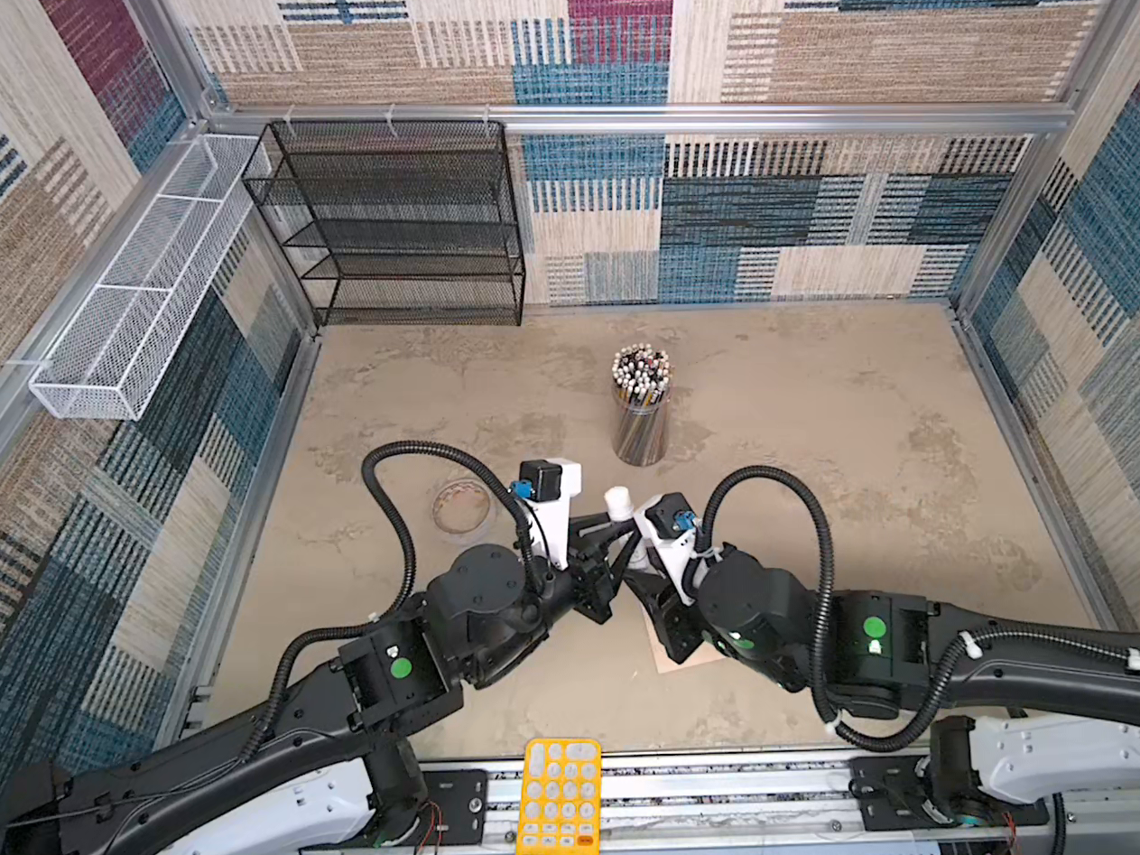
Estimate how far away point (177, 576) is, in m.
0.889
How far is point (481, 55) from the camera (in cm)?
90.2
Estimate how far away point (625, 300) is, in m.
1.250
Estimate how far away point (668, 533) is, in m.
0.574
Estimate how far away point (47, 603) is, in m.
0.693
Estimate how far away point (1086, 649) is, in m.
0.453
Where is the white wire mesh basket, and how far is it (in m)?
(103, 362), 0.713 m
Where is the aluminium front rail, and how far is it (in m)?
(794, 796), 0.767 m
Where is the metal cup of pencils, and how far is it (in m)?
(641, 373), 0.890 m
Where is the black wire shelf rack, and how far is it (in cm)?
(378, 223), 111.5 cm
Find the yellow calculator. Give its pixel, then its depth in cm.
(558, 833), 71.9 cm
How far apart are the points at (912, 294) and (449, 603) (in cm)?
106.7
